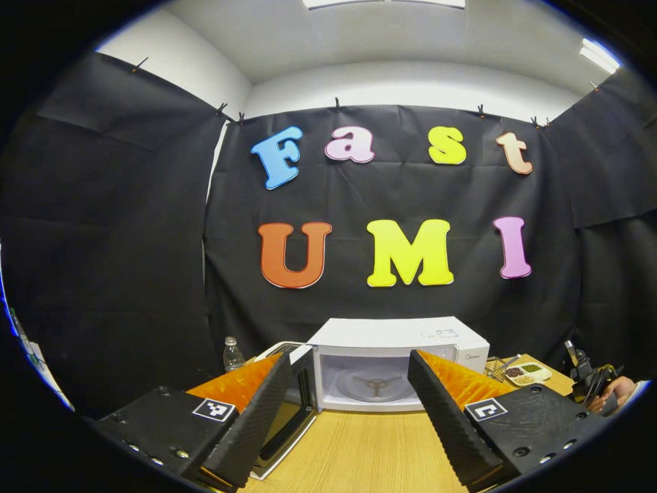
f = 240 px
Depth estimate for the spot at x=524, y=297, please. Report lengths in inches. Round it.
The depth is 28 inches.
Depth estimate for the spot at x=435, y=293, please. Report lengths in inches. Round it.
The depth is 32 inches.
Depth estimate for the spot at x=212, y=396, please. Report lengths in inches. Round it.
The depth is 3 inches.
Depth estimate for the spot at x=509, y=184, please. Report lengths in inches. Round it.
The depth is 31 inches.
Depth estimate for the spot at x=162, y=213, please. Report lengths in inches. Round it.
The depth is 30 inches.
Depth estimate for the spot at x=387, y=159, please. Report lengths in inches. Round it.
The depth is 37 inches.
